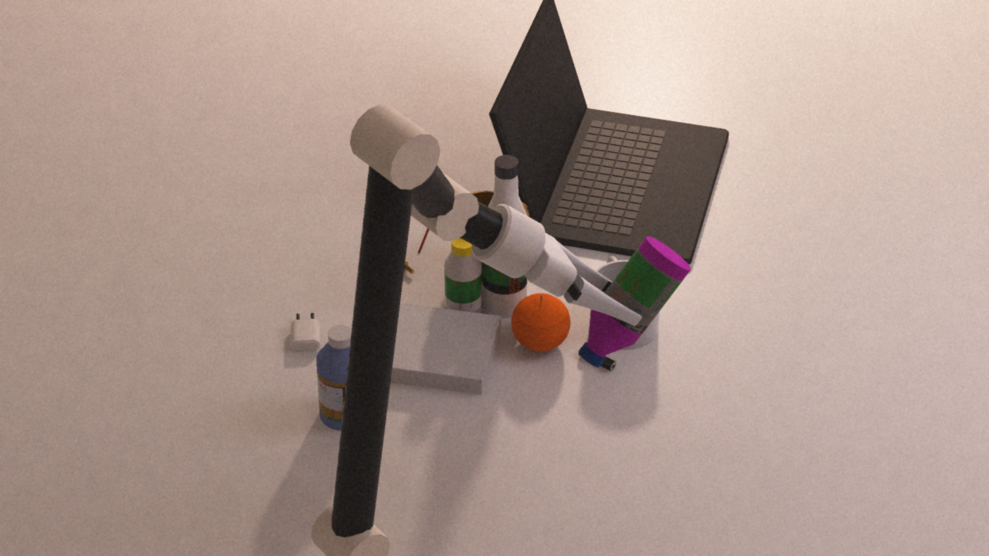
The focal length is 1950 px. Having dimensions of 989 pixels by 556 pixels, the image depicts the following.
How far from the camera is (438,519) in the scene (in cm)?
228.2

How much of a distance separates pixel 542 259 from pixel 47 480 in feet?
2.23

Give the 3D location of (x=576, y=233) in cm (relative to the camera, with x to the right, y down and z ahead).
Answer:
(11.4, -6.1, 269.6)

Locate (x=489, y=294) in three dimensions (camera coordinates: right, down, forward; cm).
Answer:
(-0.7, 2.2, 255.5)

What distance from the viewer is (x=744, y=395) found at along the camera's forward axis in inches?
96.67

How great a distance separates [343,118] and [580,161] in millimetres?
374

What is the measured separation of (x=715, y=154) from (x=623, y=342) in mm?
723

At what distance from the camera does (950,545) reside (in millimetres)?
2256

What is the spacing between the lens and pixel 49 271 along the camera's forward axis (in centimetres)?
263.9

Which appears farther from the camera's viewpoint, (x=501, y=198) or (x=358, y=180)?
(x=358, y=180)

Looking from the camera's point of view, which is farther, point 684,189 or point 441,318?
point 684,189

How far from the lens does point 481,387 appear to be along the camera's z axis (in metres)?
2.44

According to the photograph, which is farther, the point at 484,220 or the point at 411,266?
the point at 411,266

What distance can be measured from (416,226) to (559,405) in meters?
0.41

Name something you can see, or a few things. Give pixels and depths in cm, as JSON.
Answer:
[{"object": "laptop", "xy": [599, 156], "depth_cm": 284.0}, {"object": "bottle", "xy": [462, 279], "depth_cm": 251.5}]

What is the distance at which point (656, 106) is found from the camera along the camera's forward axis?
9.736 feet

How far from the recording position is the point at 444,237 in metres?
2.06

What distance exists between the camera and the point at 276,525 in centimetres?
227.2
